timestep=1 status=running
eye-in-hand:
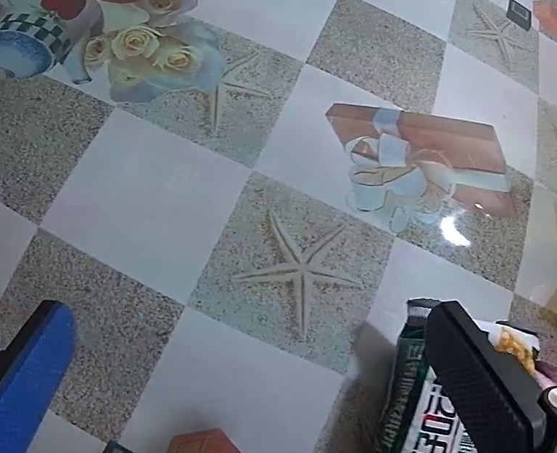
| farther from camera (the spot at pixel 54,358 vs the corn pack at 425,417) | The corn pack at 425,417. |
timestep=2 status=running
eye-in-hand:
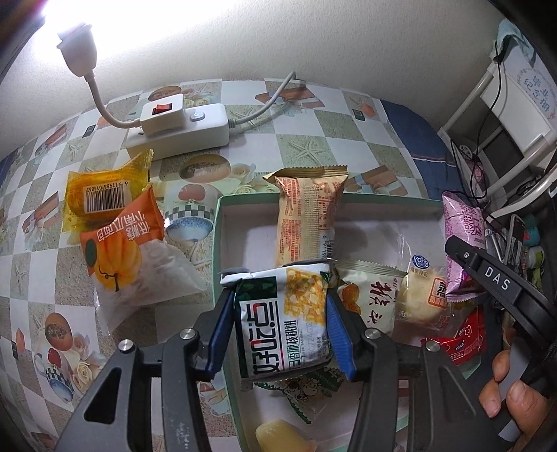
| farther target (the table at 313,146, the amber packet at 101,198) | The table. |
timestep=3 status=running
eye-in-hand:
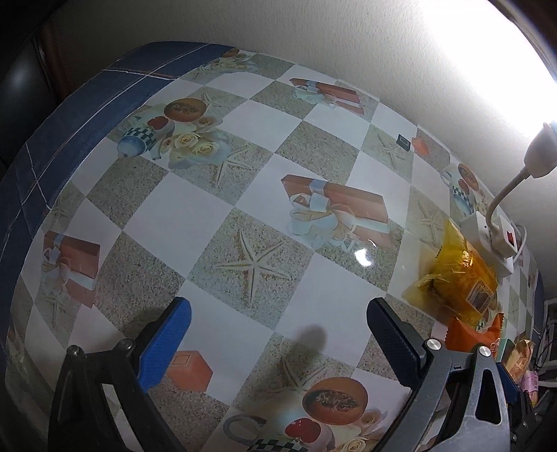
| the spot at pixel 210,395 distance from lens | 10.4 cm. |
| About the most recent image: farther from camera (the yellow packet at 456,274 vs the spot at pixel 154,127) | The spot at pixel 154,127. |
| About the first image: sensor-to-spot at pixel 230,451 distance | 14.8 cm. |
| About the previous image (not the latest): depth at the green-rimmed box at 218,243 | 15.1 cm. |
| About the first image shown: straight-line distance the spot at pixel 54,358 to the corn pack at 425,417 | 11.7 cm. |
